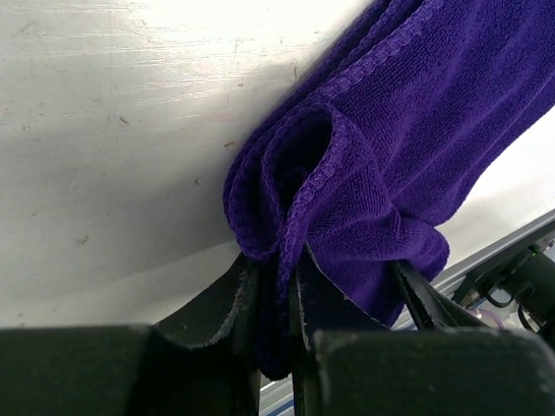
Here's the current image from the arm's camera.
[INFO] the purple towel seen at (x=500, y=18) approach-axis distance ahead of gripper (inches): 2.3
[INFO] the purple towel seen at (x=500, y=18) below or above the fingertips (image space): above
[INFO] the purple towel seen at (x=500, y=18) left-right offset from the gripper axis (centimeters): right: 8.2
